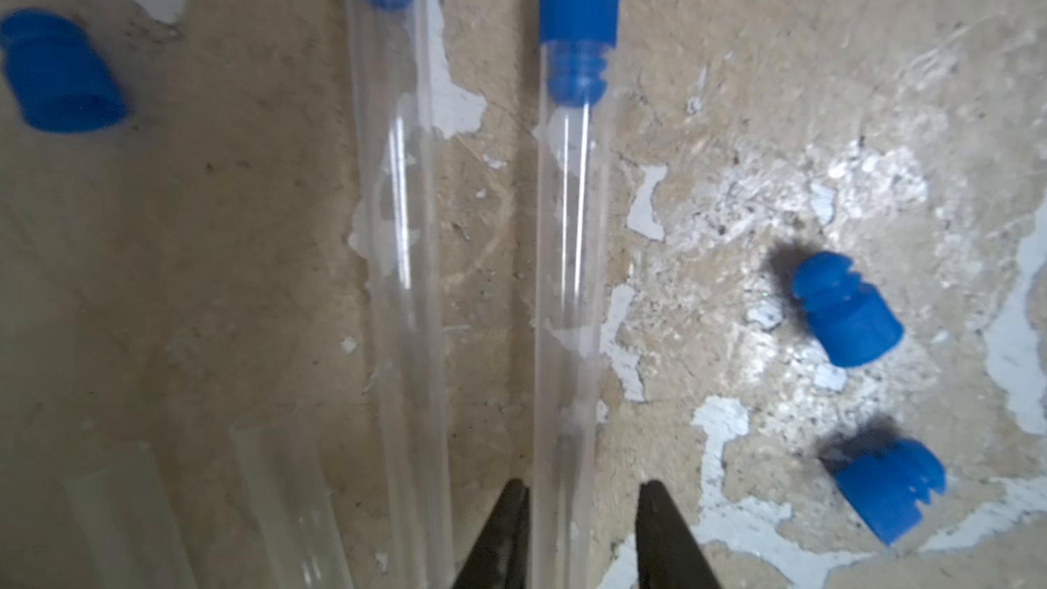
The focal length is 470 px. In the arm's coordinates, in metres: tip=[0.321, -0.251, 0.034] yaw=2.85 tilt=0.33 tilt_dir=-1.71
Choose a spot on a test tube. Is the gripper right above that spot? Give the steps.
Test tube: at (579, 1)
Going straight down, the gripper lands at: (589, 449)
Error right in the picture ≈ -0.001 m
Error up in the picture ≈ 0.094 m
Picture right, in the arm's axes = (cos(yaw), sin(yaw)) = (cos(2.85), sin(2.85)) = (-0.958, 0.287)
Picture up, in the arm's axes = (-sin(yaw), cos(yaw)) = (-0.287, -0.958)
Move = error right · picture right + error up · picture up = -0.001 · (-0.958, 0.287) + 0.094 · (-0.287, -0.958) = (-0.026, -0.090) m
New position = tip + move = (0.321, -0.251) + (-0.026, -0.090) = (0.295, -0.341) m
Length of the move = √((-0.026)² + (-0.090)²) = 0.094 m
Lined up (within 0.02 m)? 0.094 ≥ 0.02, so no
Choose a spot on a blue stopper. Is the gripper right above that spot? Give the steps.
Blue stopper: at (855, 326)
Going straight down, the gripper lands at: (589, 449)
Error right in the picture ≈ 0.055 m
Error up in the picture ≈ 0.035 m
Picture right, in the arm's axes = (cos(yaw), sin(yaw)) = (cos(2.85), sin(2.85)) = (-0.958, 0.287)
Picture up, in the arm's axes = (-sin(yaw), cos(yaw)) = (-0.287, -0.958)
Move = error right · picture right + error up · picture up = 0.055 · (-0.958, 0.287) + 0.035 · (-0.287, -0.958) = (-0.063, -0.018) m
New position = tip + move = (0.321, -0.251) + (-0.063, -0.018) = (0.258, -0.269) m
Length of the move = √((-0.063)² + (-0.018)²) = 0.066 m
Lined up (within 0.02 m)? 0.066 ≥ 0.02, so no
